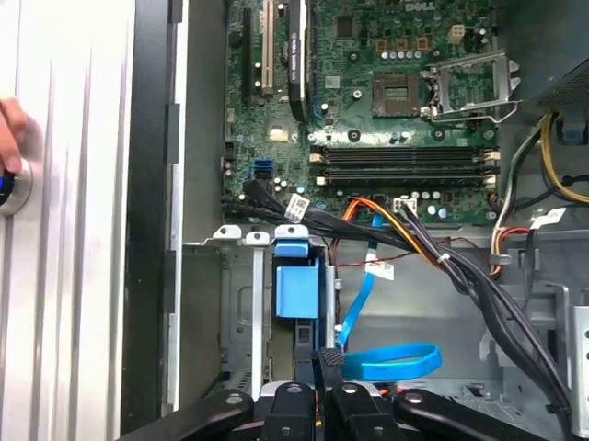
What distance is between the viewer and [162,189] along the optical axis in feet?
0.595

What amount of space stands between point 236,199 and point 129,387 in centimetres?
16.6

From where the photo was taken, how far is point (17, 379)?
1.200ft

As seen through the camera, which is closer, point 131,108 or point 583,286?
point 131,108

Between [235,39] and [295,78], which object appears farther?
[235,39]

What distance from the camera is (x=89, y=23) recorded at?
1.266ft

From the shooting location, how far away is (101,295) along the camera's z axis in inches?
14.37

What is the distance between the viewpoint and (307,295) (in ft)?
0.614

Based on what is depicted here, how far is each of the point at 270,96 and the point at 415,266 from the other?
208 mm

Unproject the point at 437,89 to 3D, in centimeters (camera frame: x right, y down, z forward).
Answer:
(12.9, -12.0, 32.1)

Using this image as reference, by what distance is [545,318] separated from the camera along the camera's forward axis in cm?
31.3

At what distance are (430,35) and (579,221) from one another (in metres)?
0.206

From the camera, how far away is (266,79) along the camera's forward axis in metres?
0.329

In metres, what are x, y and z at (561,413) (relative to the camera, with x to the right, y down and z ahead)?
(0.145, 0.102, 0.194)

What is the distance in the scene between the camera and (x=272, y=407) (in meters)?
0.104

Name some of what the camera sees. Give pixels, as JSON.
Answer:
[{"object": "blue flat data cable", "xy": [391, 360]}]

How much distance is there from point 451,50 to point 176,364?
1.105ft

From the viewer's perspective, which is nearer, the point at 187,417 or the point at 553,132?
the point at 187,417
